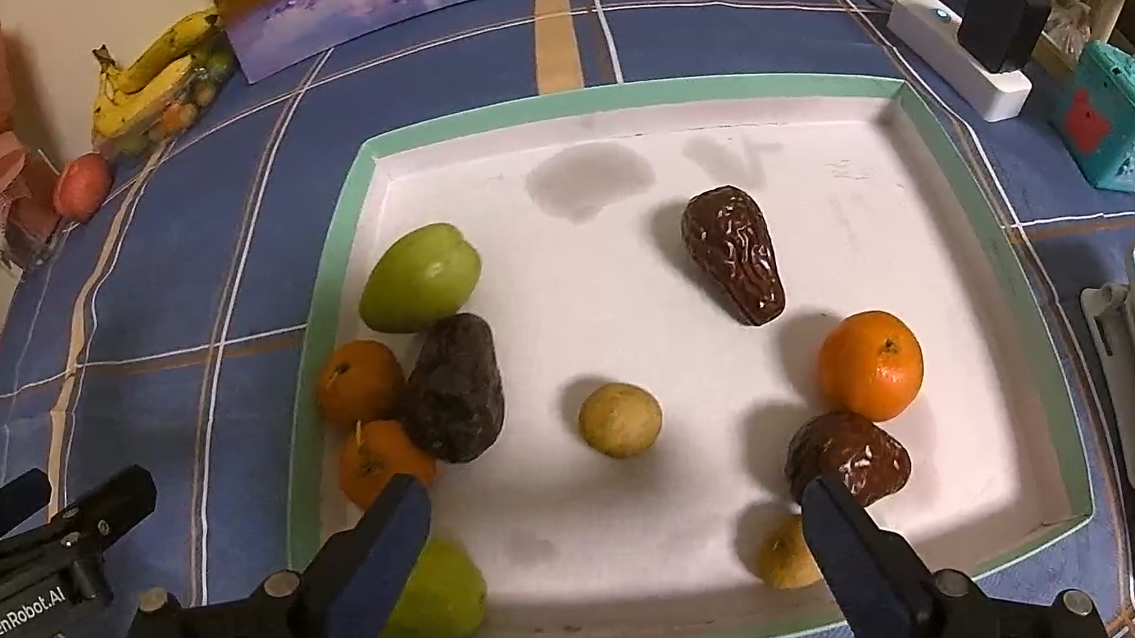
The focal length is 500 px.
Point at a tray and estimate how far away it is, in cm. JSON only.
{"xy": [603, 558], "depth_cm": 16.0}
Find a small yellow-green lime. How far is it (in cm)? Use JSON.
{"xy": [616, 417], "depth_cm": 15.9}
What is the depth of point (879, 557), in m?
0.073
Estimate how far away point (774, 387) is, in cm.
17.9
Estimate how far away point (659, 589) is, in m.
0.154
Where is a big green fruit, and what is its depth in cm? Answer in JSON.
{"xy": [430, 269], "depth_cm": 17.8}
